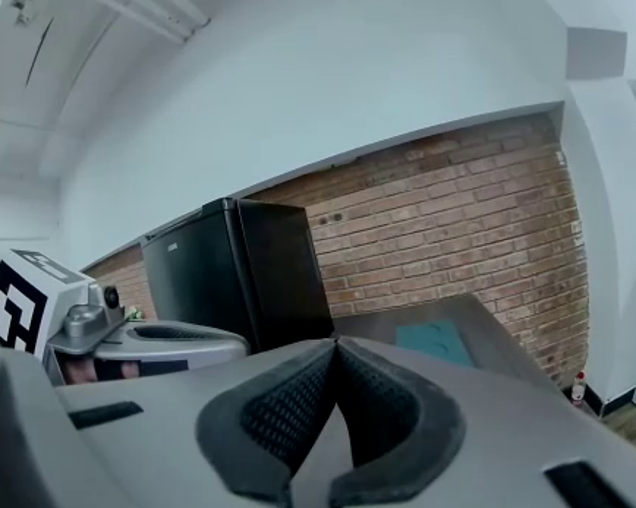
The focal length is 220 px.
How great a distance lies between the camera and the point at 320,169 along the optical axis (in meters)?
0.96

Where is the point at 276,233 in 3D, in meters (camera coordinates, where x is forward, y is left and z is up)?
(0.587, 0.112, 0.054)

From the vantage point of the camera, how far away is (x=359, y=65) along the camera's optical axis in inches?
28.05

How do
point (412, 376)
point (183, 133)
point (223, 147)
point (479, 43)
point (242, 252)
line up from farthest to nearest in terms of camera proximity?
point (183, 133) > point (223, 147) > point (479, 43) > point (242, 252) > point (412, 376)

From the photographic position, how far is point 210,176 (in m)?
1.05

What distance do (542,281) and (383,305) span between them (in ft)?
2.30

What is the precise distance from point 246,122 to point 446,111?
88.1cm

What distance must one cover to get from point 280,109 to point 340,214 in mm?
553

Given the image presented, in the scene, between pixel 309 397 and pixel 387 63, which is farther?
pixel 387 63

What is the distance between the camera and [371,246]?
918mm

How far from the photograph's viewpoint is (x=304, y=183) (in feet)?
3.29

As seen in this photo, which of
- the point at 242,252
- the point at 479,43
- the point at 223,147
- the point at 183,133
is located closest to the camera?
the point at 242,252

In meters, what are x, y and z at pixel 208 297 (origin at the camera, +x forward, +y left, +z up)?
(0.496, 0.254, -0.105)

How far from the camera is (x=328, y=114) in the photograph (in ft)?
2.58

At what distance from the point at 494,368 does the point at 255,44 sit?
5.384 feet

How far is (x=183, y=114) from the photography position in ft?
3.64

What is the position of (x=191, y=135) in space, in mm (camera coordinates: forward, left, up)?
(1089, 747, 660)

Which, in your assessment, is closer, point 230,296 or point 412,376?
point 412,376

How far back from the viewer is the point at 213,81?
3.307 feet

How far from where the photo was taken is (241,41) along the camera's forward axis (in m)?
0.92

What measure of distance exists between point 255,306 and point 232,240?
0.15 meters

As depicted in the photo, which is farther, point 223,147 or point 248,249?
point 223,147

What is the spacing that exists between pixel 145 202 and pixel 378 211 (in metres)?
1.50
